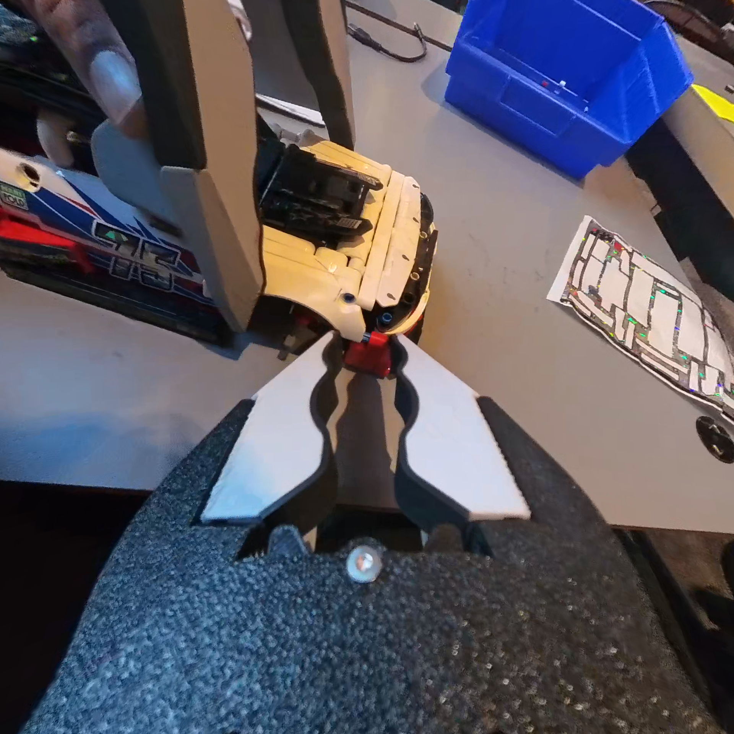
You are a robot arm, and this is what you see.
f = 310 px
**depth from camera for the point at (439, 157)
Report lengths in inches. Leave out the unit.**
11.6

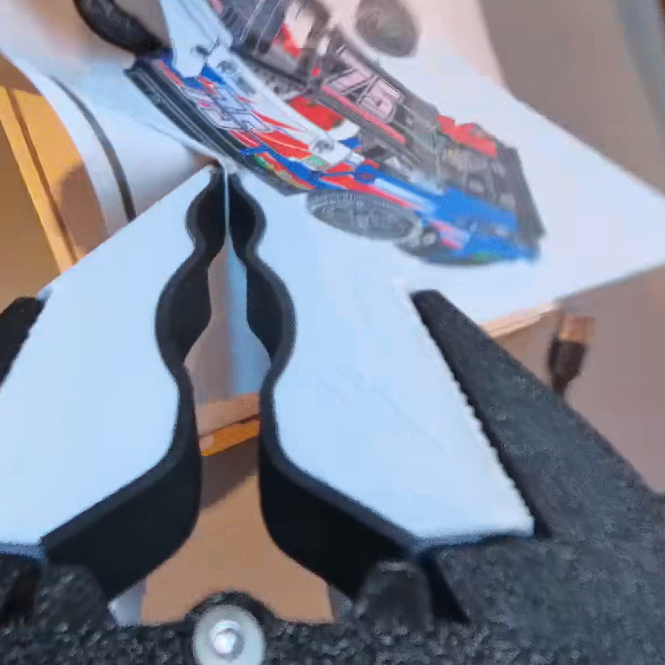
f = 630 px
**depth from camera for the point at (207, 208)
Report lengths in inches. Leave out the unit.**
4.7

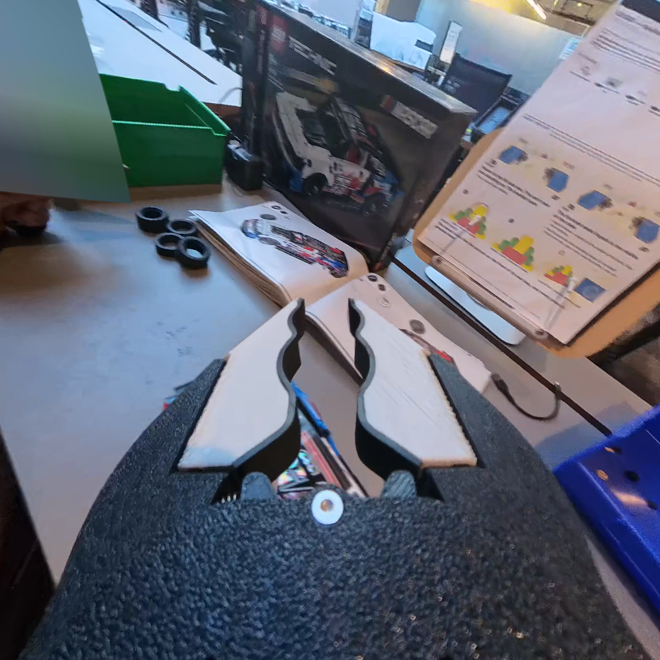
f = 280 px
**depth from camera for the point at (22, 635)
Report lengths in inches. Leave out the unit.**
9.4

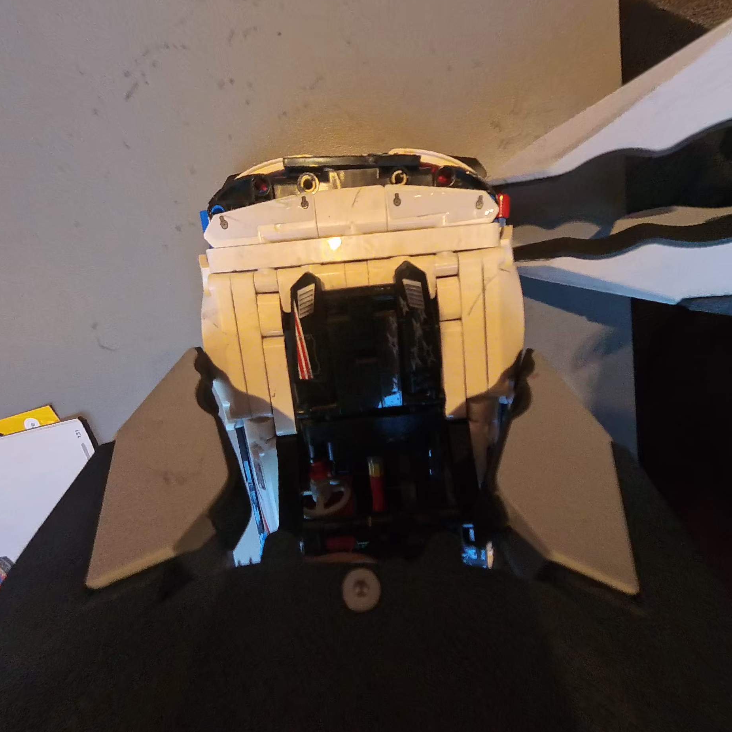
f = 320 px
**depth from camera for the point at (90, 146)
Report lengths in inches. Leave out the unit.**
5.6

